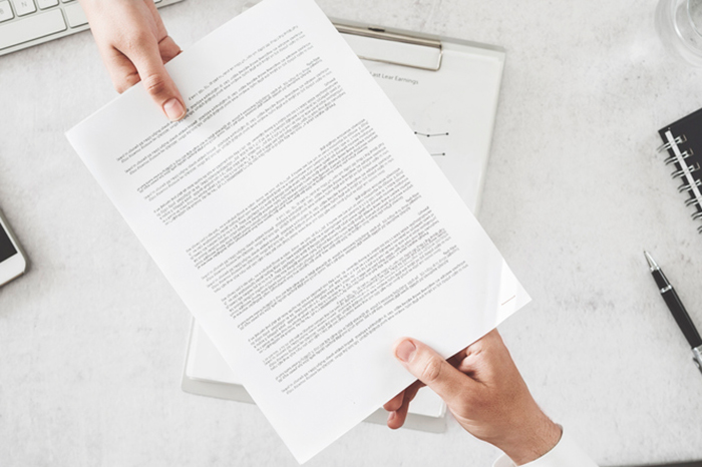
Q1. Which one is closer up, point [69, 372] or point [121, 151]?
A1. point [121, 151]

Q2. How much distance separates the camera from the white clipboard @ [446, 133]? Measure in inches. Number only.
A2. 21.8

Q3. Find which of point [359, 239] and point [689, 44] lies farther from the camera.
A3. point [689, 44]

